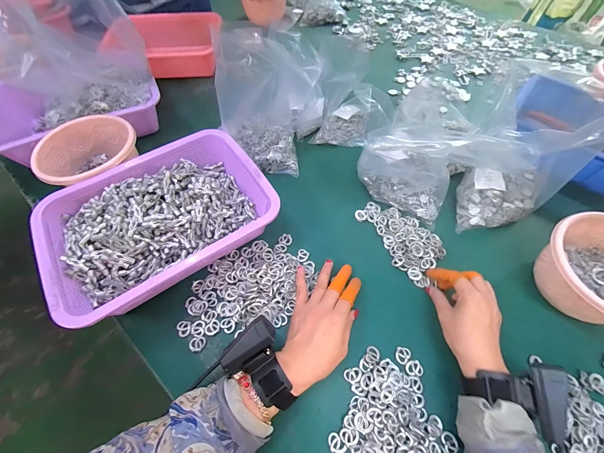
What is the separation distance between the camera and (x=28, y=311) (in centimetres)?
104.6

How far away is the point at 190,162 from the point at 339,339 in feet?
1.18

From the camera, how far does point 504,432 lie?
26.5cm

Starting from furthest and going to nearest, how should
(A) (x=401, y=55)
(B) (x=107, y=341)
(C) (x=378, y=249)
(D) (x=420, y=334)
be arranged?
(B) (x=107, y=341) → (A) (x=401, y=55) → (C) (x=378, y=249) → (D) (x=420, y=334)

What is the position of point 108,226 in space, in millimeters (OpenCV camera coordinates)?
(-263, 0, 372)

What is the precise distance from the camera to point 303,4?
820 mm

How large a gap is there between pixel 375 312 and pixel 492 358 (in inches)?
5.48

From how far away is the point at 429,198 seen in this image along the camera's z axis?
1.519 ft

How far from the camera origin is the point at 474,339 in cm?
31.9

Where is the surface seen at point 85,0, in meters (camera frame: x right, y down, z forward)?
(-0.591, -0.616, 0.750)

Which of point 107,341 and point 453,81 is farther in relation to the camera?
point 107,341

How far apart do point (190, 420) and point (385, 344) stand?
0.25 meters

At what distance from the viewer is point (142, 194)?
381mm

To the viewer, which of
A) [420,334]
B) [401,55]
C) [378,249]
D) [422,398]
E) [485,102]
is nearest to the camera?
[422,398]

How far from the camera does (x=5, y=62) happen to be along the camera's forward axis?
40.4 cm

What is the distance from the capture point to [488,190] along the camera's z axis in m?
0.46

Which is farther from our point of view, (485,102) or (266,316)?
(485,102)

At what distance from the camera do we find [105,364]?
101.1 centimetres

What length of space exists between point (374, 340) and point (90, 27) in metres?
1.06

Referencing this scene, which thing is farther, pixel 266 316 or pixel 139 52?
pixel 139 52

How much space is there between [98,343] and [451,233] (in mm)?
1255

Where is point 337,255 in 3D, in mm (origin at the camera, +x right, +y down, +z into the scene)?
(57, 47, 438)

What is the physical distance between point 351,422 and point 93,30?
1.11 m
